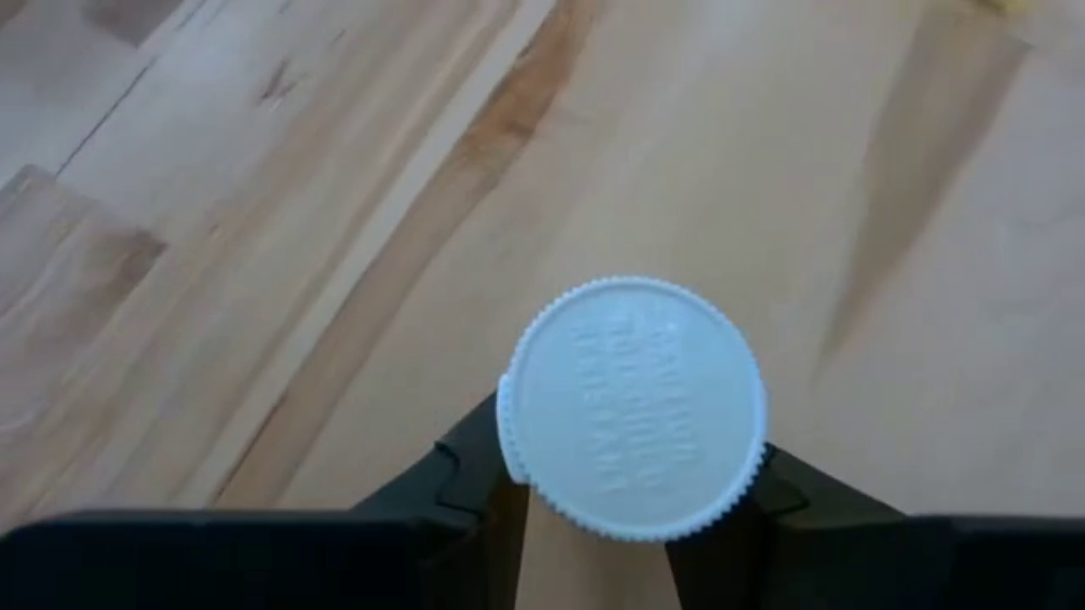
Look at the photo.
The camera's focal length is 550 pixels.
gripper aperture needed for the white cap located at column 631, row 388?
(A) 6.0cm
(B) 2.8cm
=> B
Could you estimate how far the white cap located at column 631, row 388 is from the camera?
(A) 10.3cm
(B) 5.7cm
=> B
